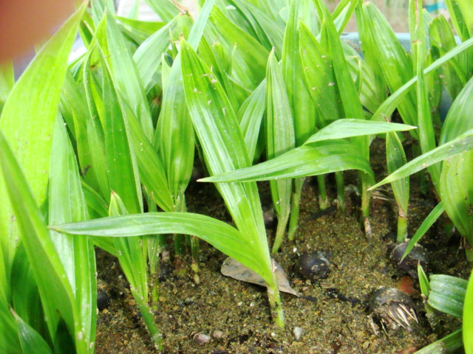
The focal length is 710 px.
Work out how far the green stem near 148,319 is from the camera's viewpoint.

36.4 centimetres

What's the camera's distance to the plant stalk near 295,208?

42.5 centimetres

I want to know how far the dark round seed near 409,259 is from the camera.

39.8 centimetres

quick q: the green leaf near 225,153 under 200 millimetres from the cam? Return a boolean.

false

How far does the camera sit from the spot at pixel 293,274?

41.4 centimetres

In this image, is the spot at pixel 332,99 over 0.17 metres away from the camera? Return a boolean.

true

